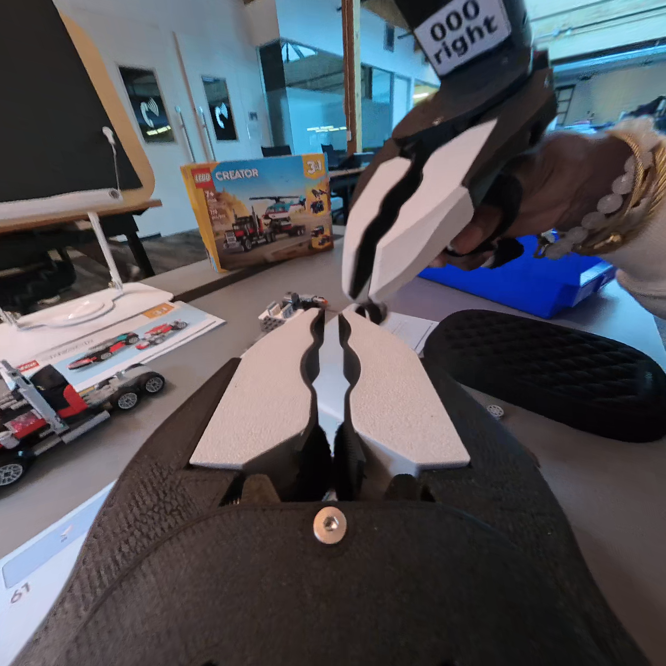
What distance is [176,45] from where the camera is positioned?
3.754 m

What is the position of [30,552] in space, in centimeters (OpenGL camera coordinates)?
(-17.7, -12.8, -16.3)

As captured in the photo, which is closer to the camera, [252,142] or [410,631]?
[410,631]

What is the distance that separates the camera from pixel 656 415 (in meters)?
0.194

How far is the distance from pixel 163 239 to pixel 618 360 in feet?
16.261

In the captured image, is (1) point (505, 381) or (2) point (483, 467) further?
(1) point (505, 381)

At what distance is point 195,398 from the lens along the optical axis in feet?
0.263

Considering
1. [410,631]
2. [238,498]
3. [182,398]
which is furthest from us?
[182,398]

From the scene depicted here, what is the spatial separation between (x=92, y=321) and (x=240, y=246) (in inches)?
10.79

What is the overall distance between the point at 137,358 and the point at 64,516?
176mm

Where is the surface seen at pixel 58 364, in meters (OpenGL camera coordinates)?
(-0.315, -0.036, -0.321)

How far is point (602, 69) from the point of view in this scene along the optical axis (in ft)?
16.390

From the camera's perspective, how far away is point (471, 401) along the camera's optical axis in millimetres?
79

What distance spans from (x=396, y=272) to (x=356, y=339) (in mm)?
36

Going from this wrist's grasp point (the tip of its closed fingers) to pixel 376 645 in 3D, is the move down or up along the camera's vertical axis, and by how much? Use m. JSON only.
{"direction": "down", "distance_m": 0.052}

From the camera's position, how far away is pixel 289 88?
474.0cm

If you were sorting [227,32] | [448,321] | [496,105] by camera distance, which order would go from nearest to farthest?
[496,105], [448,321], [227,32]

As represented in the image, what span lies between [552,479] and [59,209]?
22.64 inches

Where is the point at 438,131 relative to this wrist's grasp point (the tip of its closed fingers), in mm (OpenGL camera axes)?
(56, 96, -3)

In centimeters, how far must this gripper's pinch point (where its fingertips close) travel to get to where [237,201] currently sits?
47.8

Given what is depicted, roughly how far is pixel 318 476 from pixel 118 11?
5.489 metres

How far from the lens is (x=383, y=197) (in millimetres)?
143

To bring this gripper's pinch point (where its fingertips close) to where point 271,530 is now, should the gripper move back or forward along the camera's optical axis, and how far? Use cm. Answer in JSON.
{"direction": "back", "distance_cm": 9.5}

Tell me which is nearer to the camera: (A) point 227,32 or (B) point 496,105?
(B) point 496,105

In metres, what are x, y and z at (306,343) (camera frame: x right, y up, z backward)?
(-0.010, -0.004, -0.102)

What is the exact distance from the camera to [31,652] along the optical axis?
40 mm

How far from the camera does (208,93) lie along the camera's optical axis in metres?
4.216
